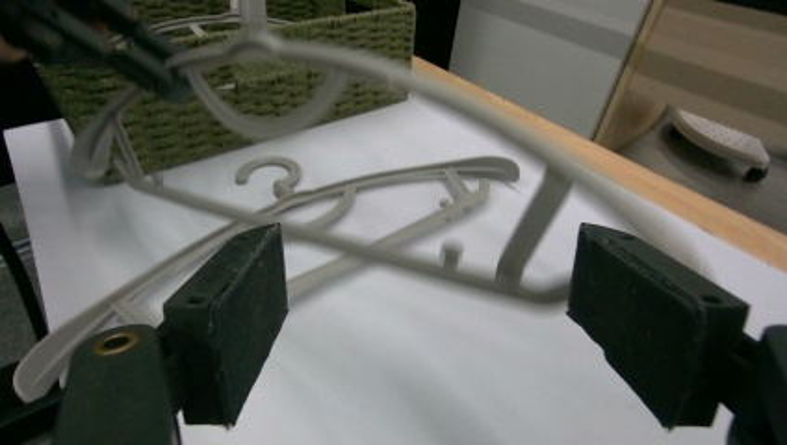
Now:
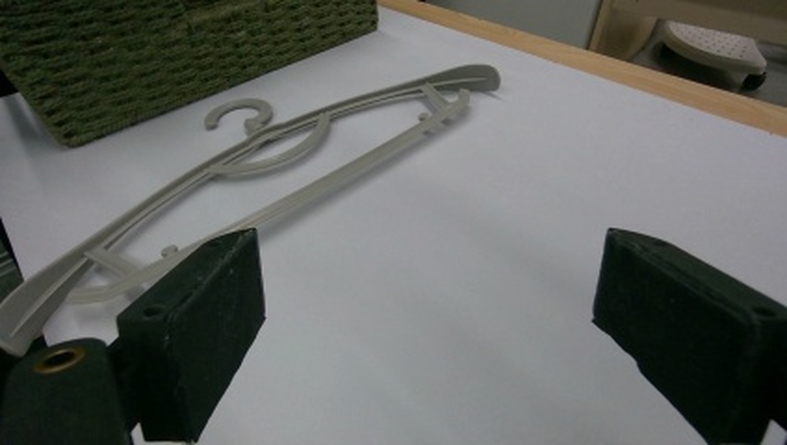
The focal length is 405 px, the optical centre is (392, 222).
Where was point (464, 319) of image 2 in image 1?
[466, 425]
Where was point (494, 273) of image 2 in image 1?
[498, 379]
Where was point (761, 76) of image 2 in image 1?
[764, 171]
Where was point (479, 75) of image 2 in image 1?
[501, 166]
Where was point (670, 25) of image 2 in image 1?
[679, 110]
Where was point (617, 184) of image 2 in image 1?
hidden
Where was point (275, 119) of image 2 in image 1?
[303, 183]
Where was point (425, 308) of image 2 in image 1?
[429, 408]
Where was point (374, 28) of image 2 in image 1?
[404, 98]
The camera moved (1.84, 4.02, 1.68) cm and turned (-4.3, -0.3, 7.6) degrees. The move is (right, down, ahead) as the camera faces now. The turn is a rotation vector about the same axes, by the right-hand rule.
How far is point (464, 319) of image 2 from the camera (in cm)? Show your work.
Match in image 1: (466, 425)
Lens distortion: small
Corrected for the turn = (466, 425) rotated by (4.3, 0.3, -7.6) degrees = (489, 377)
Parallax in y = 377 − 319 = 58 px
Pixels from centre = 377 − 222 = 155 px
Depth = (focal length × move down − pixels from centre × move ahead) / parallax = (405 × 4.02 − 155 × 1.68) / 58 = (1628.1 − 260.4) / 58 = 1367.7 / 58 = 23.6 cm
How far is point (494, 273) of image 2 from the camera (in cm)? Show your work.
Match in image 1: (498, 379)
Lens distortion: small
Corrected for the turn = (498, 379) rotated by (4.3, 0.3, -7.6) degrees = (515, 330)
Parallax in y = 330 − 273 = 57 px
Pixels from centre = 330 − 222 = 108 px
Depth = (focal length × move down − pixels from centre × move ahead) / parallax = (405 × 4.02 − 108 × 1.68) / 57 = (1628.1 − 181.44) / 57 = 1446.66 / 57 = 25.4 cm
